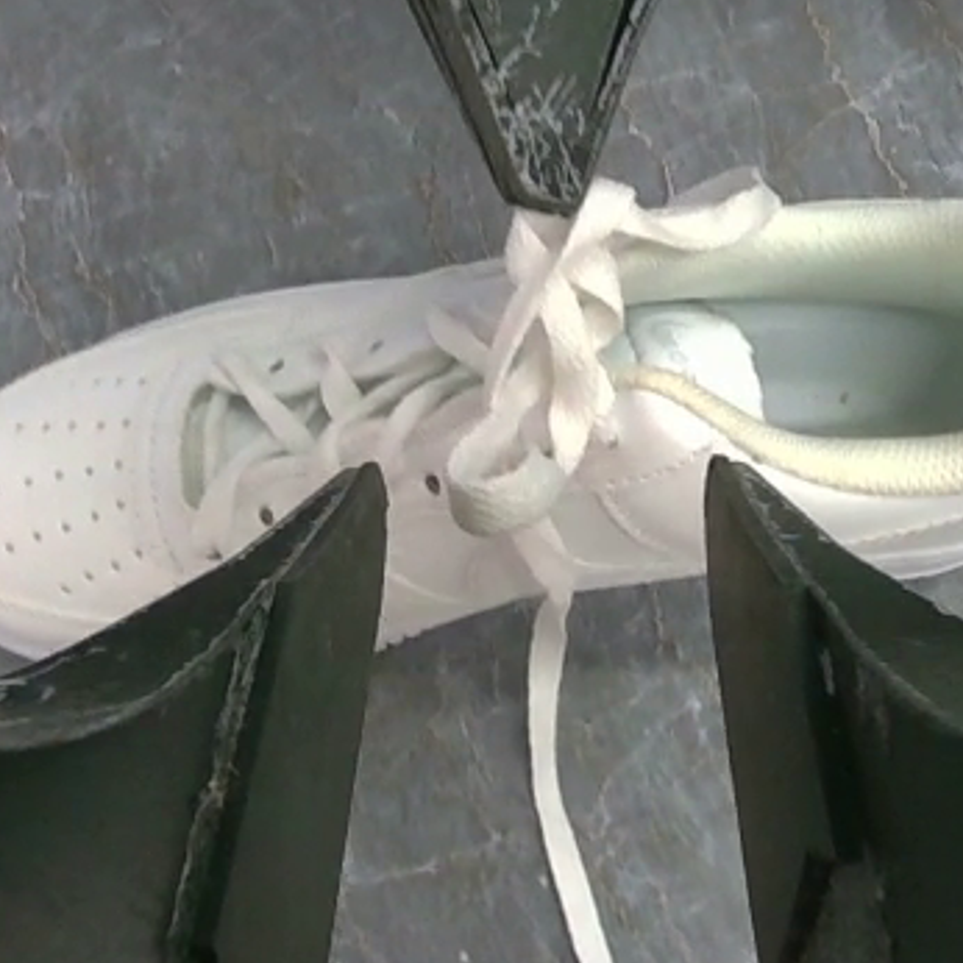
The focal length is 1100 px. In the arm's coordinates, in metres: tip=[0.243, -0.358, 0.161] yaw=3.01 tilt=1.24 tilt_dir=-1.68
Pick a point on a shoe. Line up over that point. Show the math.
Shoe: pixel (919, 365)
Spot straight below the gripper: (571, 579)
Offset right in the image ≈ 0.085 m
Offset up in the image ≈ 0.057 m
Image right, in the arm's axes = (cos(yaw), sin(yaw)) = (cos(3.01), sin(3.01)) = (-0.991, 0.131)
Image up, in the arm's axes = (-sin(yaw), cos(yaw)) = (-0.131, -0.991)
Move = offset right × image right + offset up × image up = 0.085 × (-0.991, 0.131) + 0.057 × (-0.131, -0.991) = (-0.092, -0.045) m
Target = tip + move = (0.243, -0.358) + (-0.092, -0.045) = (0.151, -0.403) m
Length of the move = √((-0.092)² + (-0.045)²) = 0.102 m
Lined up before moving (within 0.02 m)? 0.102 ≥ 0.02, so no
